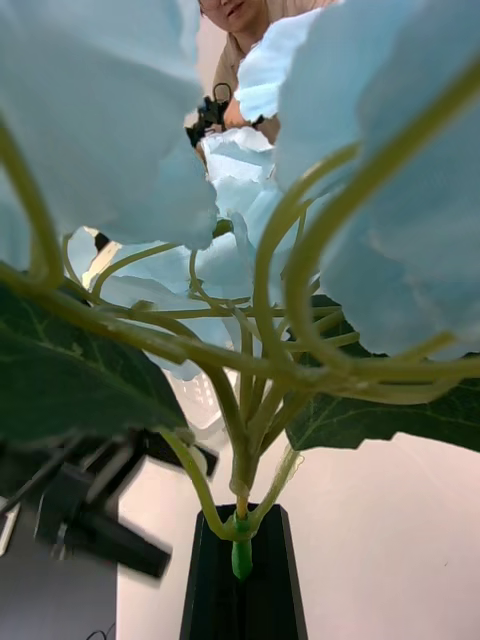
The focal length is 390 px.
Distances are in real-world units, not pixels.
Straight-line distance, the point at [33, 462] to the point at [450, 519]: 34.4 cm.
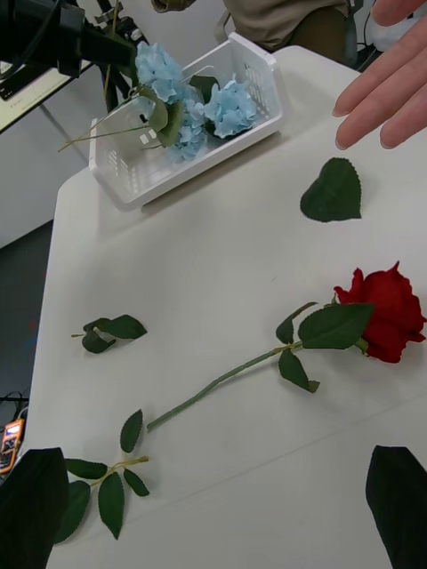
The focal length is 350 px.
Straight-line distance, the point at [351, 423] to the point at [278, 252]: 23.5 cm.
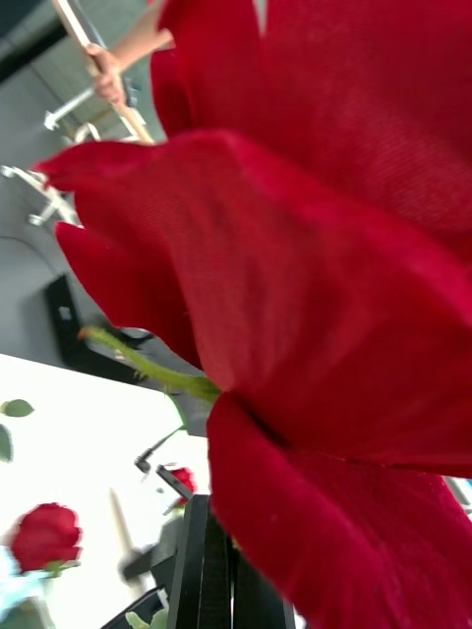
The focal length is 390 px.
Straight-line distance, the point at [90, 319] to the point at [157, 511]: 179.8 cm.
